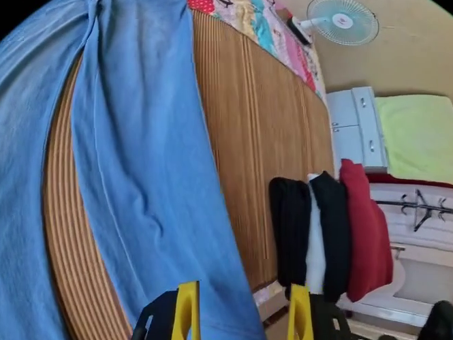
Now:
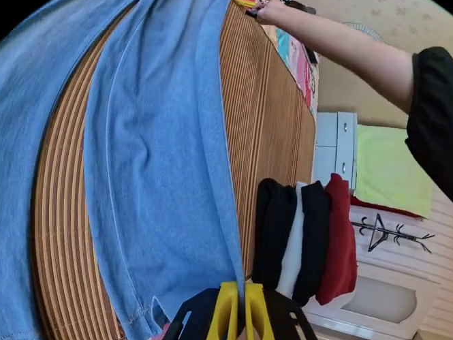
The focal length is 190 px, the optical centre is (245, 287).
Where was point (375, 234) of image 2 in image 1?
[418, 211]
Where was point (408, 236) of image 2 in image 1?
[452, 211]
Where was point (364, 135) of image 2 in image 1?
[385, 107]
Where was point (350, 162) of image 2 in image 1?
[377, 138]
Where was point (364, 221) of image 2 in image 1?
[404, 199]
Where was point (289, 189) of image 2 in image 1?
[300, 184]
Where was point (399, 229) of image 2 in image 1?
[442, 203]
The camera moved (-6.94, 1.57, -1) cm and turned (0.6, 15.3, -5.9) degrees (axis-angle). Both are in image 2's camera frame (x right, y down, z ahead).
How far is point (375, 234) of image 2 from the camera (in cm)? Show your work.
Match in image 1: (418, 211)
Lens distortion: too large to triangulate
Depth by eye ≈ 204.6 cm
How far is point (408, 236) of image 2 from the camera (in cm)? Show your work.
Match in image 1: (452, 211)
Lens distortion: too large to triangulate
Depth by eye ≈ 183.7 cm
